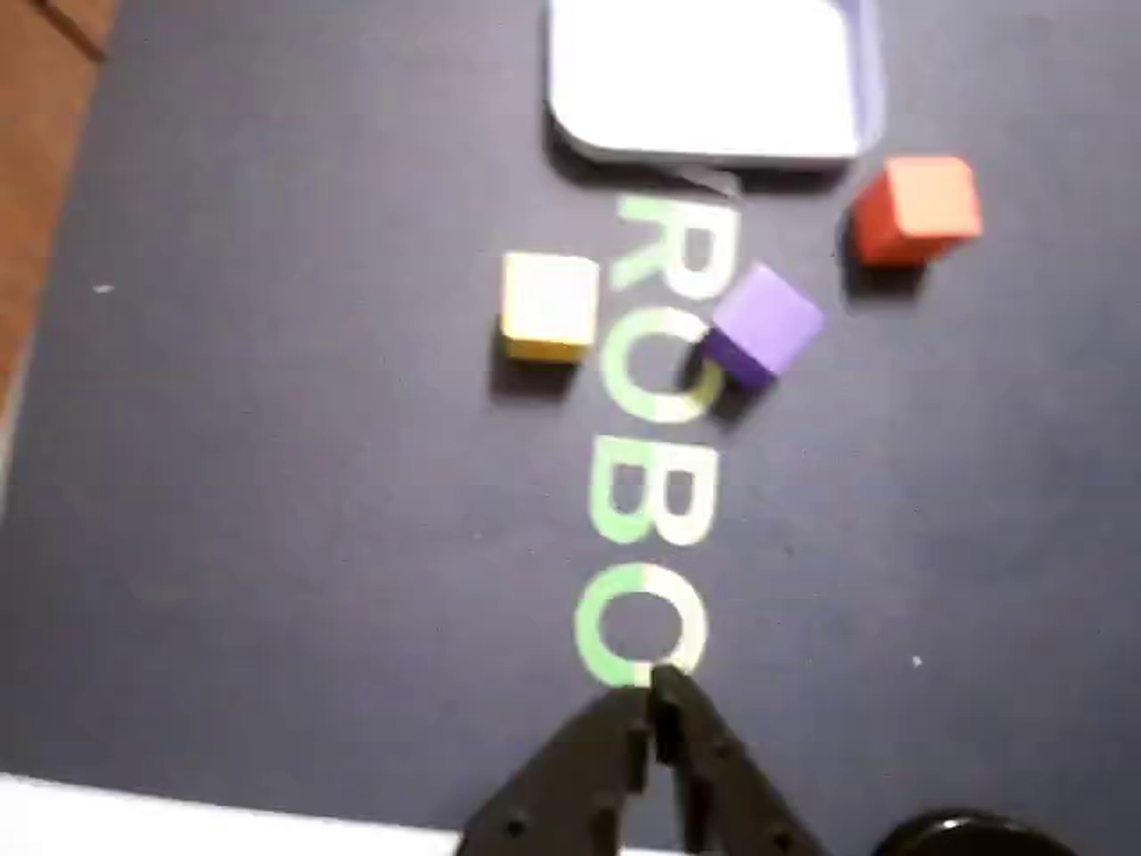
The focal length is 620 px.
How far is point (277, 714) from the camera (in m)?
0.207
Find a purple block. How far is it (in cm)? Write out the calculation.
Position in the image: (767, 321)
Opposite edges: (723, 299), (794, 359)
Apparent size = √((794 - 723)² + (359 - 299)²) = 93 px
Physical size ≈ 3.1 cm
Depth = focal length × physical size / apparent size = 620 × 3.1 / 93 = 20.7 cm
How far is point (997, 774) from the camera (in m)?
0.234
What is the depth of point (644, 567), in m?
0.222
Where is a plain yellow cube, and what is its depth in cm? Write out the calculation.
Position in the image: (548, 320)
Opposite edges: (547, 361), (552, 256)
Apparent size = √((552 - 547)² + (361 - 256)²) = 105 px
Physical size ≈ 3.5 cm
Depth = focal length × physical size / apparent size = 620 × 3.5 / 105 = 20.7 cm
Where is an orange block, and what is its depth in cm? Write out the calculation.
Position in the image: (920, 209)
Opposite edges: (918, 157), (918, 264)
Apparent size = 264 - 157 = 107 px
Physical size ≈ 3.8 cm
Depth = focal length × physical size / apparent size = 620 × 3.8 / 107 = 22.0 cm
